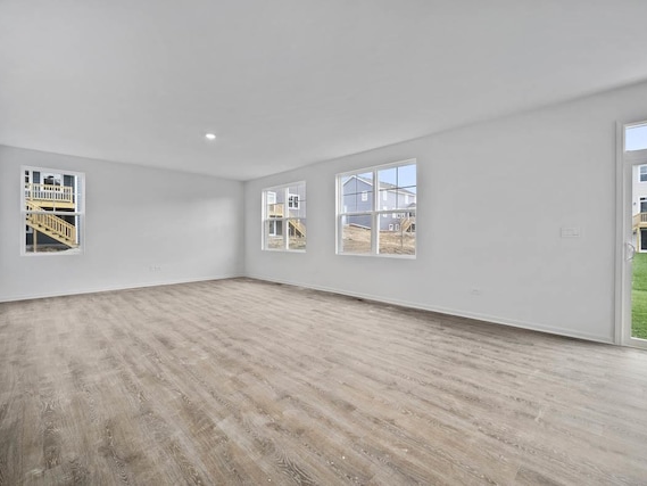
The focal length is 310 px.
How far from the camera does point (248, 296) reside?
5699 mm

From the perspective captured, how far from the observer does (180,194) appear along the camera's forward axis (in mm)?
7296

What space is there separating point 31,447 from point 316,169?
555 cm

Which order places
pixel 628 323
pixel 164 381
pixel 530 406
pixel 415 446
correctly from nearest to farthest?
pixel 415 446 → pixel 530 406 → pixel 164 381 → pixel 628 323

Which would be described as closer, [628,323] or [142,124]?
[628,323]

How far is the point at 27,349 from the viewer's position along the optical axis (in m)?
3.13

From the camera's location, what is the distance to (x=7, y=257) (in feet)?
17.5

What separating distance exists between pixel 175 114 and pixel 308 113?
65.0 inches

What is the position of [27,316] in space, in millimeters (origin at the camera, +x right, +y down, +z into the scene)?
(-4056, 1017, 4371)

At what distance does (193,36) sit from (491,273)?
4055mm

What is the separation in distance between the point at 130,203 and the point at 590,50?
24.6 ft

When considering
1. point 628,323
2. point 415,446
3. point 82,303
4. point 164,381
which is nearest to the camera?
point 415,446

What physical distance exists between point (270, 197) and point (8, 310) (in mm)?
5051

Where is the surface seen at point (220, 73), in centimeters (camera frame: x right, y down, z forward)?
(-96, -158, 290)

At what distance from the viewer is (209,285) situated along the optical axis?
7.03 meters

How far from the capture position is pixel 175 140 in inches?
194

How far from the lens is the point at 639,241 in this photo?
3.00m

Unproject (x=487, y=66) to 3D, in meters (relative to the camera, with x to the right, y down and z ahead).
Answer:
(1.46, -1.57, 2.68)

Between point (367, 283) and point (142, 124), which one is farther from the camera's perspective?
point (367, 283)

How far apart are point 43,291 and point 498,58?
24.9 feet

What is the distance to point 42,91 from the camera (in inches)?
130

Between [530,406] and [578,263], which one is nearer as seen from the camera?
[530,406]

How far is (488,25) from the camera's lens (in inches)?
84.9
